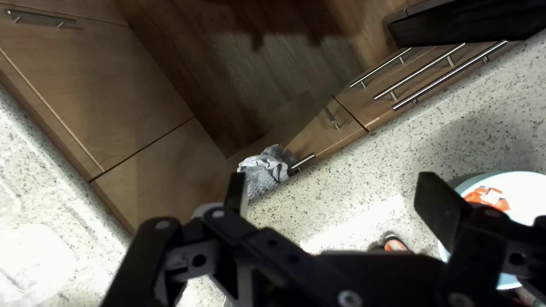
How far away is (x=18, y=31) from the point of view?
25.64 inches

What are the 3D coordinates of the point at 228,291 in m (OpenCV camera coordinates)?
(-0.016, 0.047, 0.107)

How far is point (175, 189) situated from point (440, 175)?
25.30 inches

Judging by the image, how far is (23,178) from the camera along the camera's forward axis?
0.538 m

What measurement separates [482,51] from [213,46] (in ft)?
3.315

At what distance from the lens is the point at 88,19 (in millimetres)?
951

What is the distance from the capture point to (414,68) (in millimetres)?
760

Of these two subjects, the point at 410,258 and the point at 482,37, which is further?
the point at 482,37

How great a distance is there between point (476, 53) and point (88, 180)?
76.4 cm

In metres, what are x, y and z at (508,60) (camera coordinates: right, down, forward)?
(0.333, -0.135, 0.448)

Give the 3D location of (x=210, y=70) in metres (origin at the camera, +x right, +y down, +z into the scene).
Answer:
(-0.274, -0.351, 1.316)

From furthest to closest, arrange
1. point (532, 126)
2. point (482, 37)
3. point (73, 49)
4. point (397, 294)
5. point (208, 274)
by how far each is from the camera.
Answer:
point (73, 49), point (482, 37), point (532, 126), point (208, 274), point (397, 294)

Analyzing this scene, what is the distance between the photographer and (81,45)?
0.835 metres

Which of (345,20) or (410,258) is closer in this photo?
(410,258)

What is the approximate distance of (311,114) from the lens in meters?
1.351

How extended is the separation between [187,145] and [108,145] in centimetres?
37.4

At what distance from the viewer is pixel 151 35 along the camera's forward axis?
1.281 m

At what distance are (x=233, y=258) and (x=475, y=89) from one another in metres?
0.489

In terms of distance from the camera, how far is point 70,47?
0.782 meters

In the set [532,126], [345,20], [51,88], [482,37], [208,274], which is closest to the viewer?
[208,274]

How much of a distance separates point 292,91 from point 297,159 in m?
0.677

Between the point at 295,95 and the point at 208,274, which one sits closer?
the point at 208,274

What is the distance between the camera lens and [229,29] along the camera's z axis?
127.1 cm
